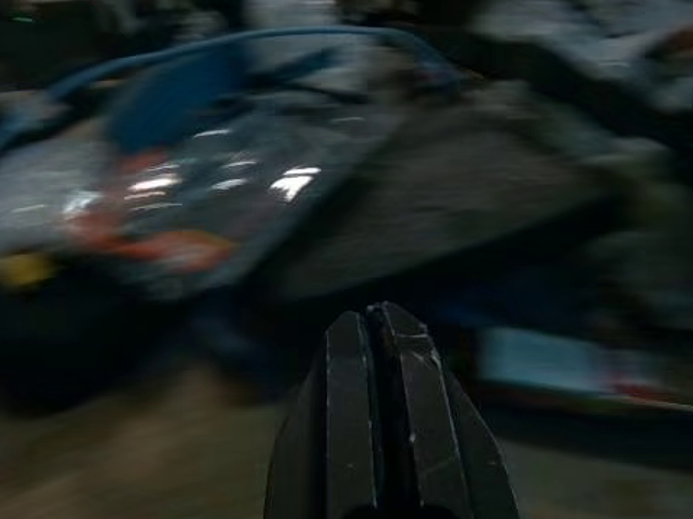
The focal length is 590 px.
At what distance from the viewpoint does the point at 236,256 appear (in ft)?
0.67

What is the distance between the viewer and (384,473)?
0.07 metres

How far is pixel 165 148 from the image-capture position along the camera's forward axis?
0.28 metres

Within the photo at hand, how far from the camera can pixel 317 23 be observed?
13.11 inches

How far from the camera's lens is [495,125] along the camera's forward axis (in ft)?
0.95

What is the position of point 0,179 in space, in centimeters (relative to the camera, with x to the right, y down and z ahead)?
(-15.8, -3.6, 26.6)

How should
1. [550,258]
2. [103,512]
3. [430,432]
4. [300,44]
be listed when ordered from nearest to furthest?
[430,432] → [103,512] → [550,258] → [300,44]

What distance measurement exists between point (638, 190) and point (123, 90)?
0.24m

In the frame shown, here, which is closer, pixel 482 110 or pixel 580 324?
pixel 580 324

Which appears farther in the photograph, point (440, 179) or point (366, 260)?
point (440, 179)

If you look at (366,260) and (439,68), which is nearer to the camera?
(366,260)

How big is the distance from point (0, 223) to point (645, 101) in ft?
0.87

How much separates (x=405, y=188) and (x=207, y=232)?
0.09 meters

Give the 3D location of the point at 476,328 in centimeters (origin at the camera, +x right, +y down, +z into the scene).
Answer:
(5.2, 2.7, 23.9)

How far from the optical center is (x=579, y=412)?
0.23m

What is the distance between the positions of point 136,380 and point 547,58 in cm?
23.4

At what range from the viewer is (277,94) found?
289mm

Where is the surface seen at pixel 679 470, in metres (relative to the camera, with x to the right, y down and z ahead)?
(0.116, 0.073, 0.210)

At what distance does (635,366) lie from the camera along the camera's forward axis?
0.21 m

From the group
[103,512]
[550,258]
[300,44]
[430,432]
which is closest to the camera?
[430,432]

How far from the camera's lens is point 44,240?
231mm

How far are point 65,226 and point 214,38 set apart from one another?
0.463 ft
